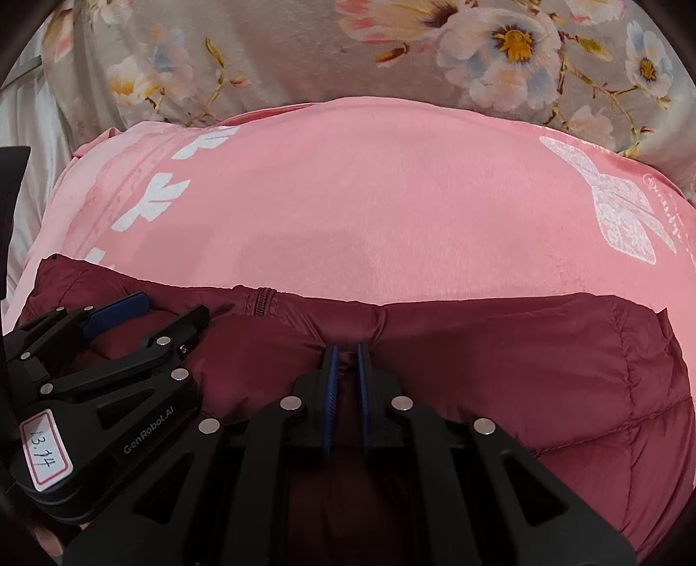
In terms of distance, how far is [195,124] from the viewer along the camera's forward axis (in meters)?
0.427

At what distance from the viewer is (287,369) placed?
0.365 feet

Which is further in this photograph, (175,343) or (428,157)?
(428,157)

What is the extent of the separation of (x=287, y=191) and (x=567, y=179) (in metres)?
0.315

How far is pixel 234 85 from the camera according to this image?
343 millimetres

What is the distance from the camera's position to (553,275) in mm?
145

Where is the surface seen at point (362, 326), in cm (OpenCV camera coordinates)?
(0.7, 2.1, 13.1)

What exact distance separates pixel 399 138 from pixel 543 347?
0.827 feet

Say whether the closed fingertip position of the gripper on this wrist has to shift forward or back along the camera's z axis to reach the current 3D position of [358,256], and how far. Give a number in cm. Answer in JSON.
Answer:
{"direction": "forward", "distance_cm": 4.8}

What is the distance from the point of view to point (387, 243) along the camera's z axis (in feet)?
0.599

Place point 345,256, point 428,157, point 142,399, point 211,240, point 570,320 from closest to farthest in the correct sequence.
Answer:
point 142,399
point 570,320
point 345,256
point 211,240
point 428,157

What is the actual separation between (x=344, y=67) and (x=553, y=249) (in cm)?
37.2

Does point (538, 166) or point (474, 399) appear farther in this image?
point (538, 166)

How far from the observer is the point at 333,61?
11.73 inches

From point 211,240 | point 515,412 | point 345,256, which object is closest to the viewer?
point 515,412

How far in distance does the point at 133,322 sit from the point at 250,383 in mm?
100

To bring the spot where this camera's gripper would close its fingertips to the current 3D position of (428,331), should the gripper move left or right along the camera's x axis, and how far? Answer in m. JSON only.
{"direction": "right", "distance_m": 0.037}

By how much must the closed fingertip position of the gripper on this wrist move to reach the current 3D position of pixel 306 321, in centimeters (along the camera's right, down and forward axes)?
(-2.2, -1.8, 0.5)

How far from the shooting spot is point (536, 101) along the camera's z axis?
28.2 centimetres

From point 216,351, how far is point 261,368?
26mm

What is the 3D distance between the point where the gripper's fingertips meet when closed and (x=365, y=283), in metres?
0.051

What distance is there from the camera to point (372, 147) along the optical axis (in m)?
0.257

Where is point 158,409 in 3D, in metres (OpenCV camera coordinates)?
(-0.060, 0.040, 0.063)

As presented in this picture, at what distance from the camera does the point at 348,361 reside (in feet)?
0.381

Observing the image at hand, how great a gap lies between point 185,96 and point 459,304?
579mm

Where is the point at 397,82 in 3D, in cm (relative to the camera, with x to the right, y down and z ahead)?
(7.7, -31.1, 32.4)

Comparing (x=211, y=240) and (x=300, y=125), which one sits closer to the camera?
(x=211, y=240)
